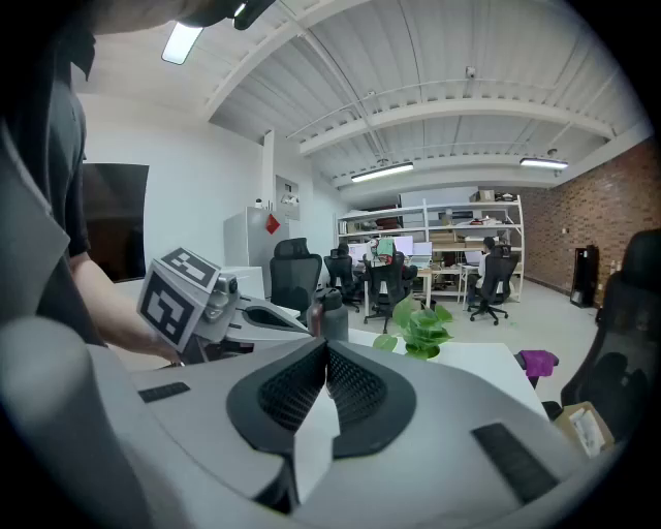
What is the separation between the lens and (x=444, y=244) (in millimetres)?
2524

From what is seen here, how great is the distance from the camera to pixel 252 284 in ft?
2.80

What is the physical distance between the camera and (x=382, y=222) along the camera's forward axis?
4.66 m

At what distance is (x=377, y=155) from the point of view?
2602mm

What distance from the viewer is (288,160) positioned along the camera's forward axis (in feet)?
6.81

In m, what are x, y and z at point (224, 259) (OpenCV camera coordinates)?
(-1.132, -0.021, 1.552)

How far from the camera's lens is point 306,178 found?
7.948 ft

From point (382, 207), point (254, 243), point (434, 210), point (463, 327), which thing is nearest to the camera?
point (254, 243)

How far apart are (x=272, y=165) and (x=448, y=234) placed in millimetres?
3192

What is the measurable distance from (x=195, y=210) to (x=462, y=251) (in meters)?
4.23

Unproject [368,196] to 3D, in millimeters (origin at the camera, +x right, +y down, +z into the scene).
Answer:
(1107, -1730, 3892)

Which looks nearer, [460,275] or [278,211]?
[278,211]

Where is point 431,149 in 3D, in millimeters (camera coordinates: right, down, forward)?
(1938, -2087, 2185)

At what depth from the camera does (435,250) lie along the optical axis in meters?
2.55

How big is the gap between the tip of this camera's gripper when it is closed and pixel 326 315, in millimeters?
349

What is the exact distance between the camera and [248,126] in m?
1.65

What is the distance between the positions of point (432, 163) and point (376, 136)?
4.716 feet

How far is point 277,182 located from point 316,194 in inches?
46.51

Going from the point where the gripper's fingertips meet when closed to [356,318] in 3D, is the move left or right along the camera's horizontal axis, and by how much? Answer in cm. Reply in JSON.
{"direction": "right", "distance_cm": 48.4}

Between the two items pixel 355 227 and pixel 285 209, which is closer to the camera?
pixel 285 209

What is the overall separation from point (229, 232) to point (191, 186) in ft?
2.14

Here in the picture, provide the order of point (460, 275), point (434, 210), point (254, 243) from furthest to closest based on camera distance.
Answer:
point (434, 210) > point (460, 275) > point (254, 243)

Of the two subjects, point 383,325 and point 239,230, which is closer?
point 239,230

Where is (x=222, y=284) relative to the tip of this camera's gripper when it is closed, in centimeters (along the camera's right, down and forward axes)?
(-11.2, -2.7, 5.2)

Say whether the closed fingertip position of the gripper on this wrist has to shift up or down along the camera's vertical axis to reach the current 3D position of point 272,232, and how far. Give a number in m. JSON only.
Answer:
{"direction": "up", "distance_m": 0.334}

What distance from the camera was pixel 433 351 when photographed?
1.034 feet

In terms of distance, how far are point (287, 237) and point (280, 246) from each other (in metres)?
0.30
